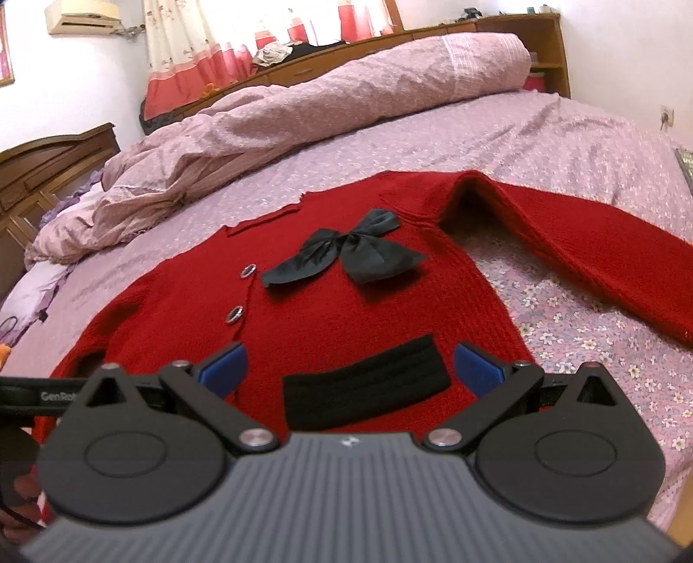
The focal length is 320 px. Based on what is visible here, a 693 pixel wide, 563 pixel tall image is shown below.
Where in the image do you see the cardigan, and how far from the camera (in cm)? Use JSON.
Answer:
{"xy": [346, 312], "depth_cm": 25.8}

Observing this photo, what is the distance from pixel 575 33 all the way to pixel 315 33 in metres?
2.006

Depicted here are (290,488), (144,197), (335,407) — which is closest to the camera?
(290,488)

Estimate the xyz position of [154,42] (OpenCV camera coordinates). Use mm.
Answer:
(-1709, -1940, 1900)

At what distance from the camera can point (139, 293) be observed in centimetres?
38.0

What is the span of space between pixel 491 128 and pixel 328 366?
0.515 m

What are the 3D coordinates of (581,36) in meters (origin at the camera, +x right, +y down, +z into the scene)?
(1.355, -1.354, 1.149)

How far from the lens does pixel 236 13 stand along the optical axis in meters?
2.026

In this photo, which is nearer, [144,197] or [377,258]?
[377,258]

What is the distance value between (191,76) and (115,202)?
2.143m

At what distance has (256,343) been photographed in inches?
10.23

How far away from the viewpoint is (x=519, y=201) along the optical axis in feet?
0.932

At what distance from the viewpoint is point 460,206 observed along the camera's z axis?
11.00 inches

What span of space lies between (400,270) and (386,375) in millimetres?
90

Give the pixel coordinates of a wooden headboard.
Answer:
[56, 160]

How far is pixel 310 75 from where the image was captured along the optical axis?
2.121m

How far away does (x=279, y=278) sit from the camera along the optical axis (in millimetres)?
318

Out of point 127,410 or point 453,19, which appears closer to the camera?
point 127,410

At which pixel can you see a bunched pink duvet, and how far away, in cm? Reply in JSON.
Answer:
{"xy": [304, 112], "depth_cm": 70.3}

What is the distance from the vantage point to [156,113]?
210.3 cm
